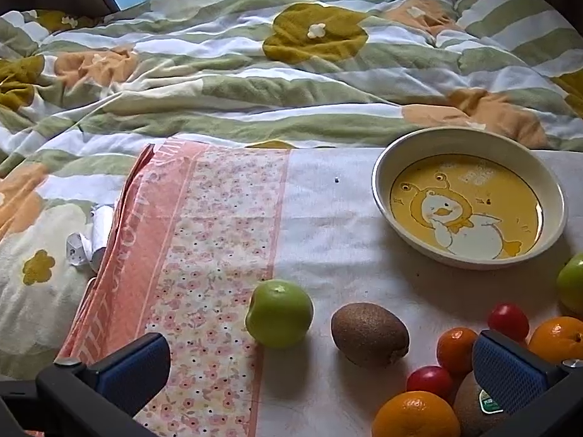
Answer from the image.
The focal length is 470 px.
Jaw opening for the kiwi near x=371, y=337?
The kiwi near x=371, y=337: about 5.7 centimetres.
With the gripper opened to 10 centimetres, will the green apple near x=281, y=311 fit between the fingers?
Yes.
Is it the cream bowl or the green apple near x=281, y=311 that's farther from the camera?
The cream bowl, I'd say.
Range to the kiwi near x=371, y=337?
About 33.6 centimetres.
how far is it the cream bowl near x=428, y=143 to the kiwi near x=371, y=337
It comes to 26.3 centimetres.
